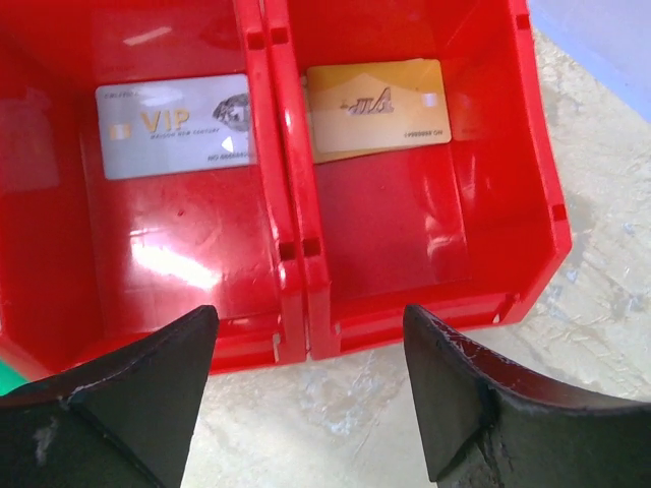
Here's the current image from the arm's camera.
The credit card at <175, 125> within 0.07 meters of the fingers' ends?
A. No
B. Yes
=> A.
